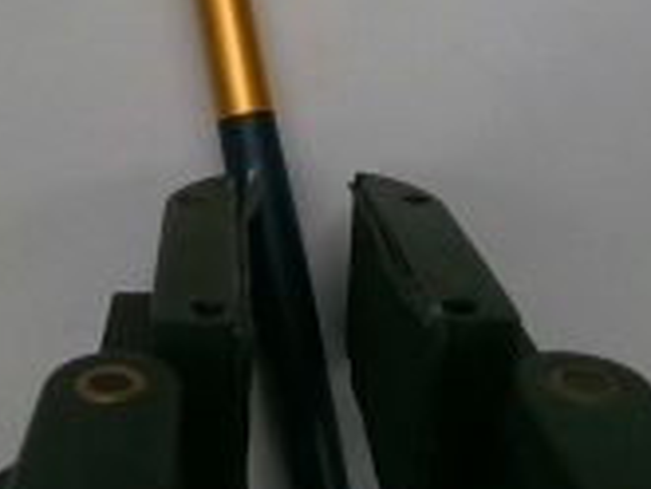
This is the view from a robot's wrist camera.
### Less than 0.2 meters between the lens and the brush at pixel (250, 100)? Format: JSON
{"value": true}

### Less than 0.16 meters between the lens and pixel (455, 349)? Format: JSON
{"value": true}

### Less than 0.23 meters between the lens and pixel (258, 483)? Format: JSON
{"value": true}

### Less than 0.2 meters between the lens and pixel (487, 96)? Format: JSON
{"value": true}

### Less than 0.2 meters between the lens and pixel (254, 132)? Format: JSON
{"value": true}

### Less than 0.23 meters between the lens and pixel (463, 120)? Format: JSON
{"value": true}

